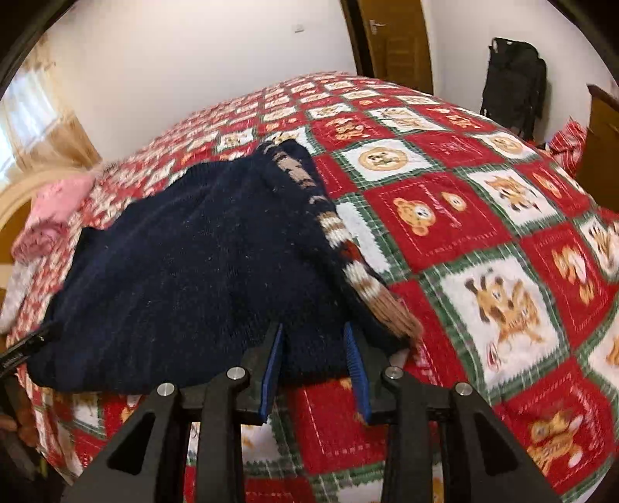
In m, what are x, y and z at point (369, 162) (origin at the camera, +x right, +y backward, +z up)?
(0.062, -0.236, 0.113)

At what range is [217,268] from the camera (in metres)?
0.139

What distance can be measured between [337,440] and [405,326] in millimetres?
67

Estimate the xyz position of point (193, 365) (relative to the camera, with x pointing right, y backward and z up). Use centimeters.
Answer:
(-6.5, -11.1, -5.4)

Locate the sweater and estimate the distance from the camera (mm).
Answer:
(201,263), 143 mm

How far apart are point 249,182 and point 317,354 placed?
154mm

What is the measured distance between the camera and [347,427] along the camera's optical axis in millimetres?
100

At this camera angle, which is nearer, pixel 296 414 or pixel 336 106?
pixel 296 414

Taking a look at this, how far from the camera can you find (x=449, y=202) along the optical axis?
0.172m

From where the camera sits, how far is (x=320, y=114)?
38.0 cm

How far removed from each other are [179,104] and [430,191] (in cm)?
224.5

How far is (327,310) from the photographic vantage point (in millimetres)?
118

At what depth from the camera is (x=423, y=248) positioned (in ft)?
0.501

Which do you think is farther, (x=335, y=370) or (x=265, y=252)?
(x=265, y=252)

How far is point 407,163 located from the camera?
0.721ft

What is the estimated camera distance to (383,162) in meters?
0.230

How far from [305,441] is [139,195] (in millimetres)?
518

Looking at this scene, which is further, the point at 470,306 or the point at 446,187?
the point at 446,187
